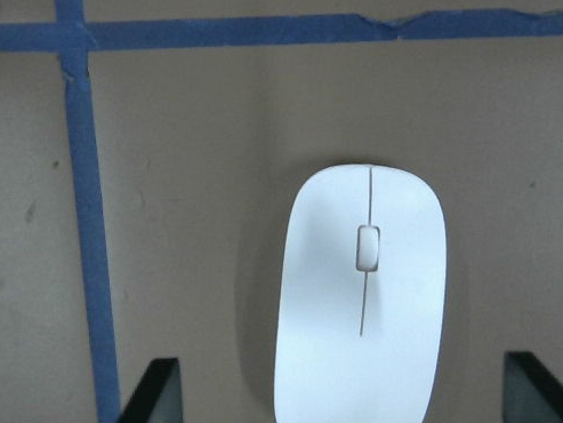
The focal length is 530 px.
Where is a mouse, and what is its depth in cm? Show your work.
Pixel: (363, 266)
Endpoints: (280, 301), (442, 314)
Size in pixels = sqrt((442 - 280)^2 + (314 - 301)^2) = 163 px
True size ≈ 5.8 cm
Depth = focal length * true size / size in pixels = 530 * 5.8 / 163 = 18.9 cm
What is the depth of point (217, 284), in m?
0.21
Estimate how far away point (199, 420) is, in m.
0.22
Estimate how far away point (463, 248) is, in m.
0.20
